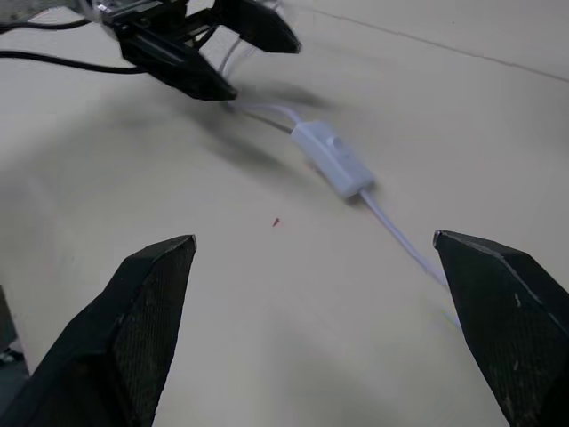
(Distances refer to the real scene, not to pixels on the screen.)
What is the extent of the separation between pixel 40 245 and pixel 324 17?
35.7 cm

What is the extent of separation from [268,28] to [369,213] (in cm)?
14.7

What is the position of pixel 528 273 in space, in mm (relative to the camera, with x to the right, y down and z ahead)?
(49, 12, 68)

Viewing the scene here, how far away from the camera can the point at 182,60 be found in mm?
197

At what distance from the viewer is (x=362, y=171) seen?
223 millimetres

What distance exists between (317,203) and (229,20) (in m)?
0.154

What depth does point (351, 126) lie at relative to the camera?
27.1cm

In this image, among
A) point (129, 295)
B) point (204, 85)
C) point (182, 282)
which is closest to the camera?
point (129, 295)

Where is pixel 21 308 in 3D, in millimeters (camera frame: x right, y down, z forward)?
(-171, 63, 229)

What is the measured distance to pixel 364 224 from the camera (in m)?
0.216

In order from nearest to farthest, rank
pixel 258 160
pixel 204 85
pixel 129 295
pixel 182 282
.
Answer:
pixel 129 295, pixel 182 282, pixel 204 85, pixel 258 160

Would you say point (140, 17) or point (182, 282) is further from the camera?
point (140, 17)

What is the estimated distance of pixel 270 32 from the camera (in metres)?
0.246

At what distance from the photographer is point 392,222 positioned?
21.1 cm

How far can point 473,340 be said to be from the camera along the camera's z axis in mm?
81

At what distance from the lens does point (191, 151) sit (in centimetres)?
28.9

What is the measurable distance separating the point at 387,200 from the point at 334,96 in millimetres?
120

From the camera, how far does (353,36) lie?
1.161ft

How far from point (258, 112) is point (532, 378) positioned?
275mm

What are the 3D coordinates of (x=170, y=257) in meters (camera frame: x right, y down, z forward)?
(-0.026, 0.010, 0.082)

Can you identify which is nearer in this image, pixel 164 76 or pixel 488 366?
pixel 488 366

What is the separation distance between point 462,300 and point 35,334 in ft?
0.795

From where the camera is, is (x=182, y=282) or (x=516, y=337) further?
(x=182, y=282)
